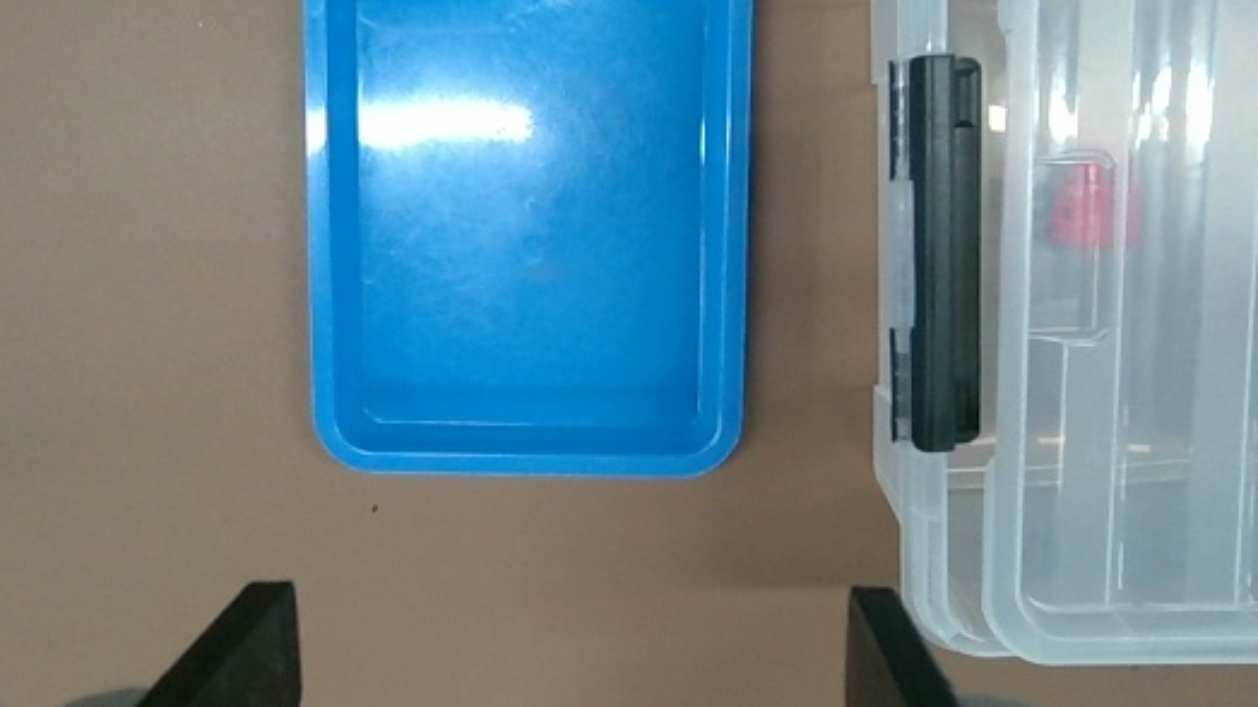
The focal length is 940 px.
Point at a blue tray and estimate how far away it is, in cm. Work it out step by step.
Pixel: (530, 87)
Endpoints: (308, 193), (746, 200)
Size in pixels = sqrt((746 - 308)**2 + (200 - 193)**2) = 438 px
Real size ~ 26.4 cm
Distance = focal length * real size / size in pixels = 940 * 26.4 / 438 = 56.7 cm
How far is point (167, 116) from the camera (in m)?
0.58
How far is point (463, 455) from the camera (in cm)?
58.3
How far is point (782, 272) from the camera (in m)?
0.59
